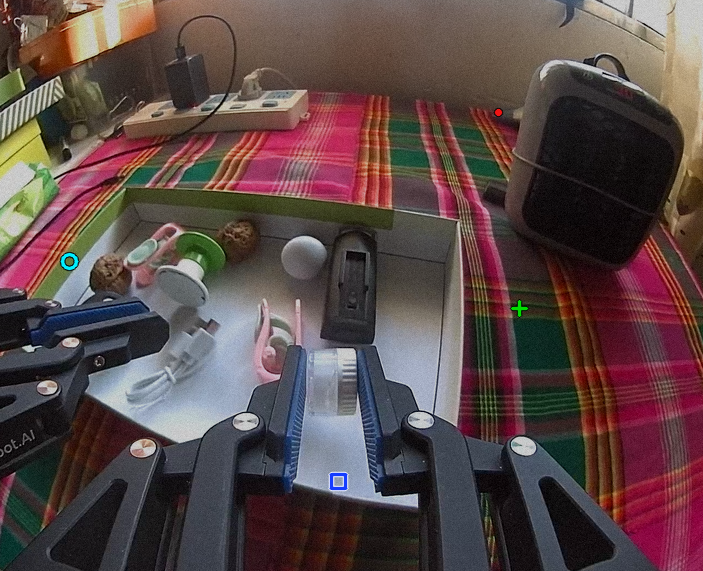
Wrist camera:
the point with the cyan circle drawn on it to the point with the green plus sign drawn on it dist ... 28.8 centimeters
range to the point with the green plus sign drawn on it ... 18.5 centimeters
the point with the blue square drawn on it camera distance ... 12.5 centimeters
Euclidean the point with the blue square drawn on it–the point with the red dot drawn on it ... 44.4 centimeters
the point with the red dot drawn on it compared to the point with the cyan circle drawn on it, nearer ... the point with the cyan circle drawn on it
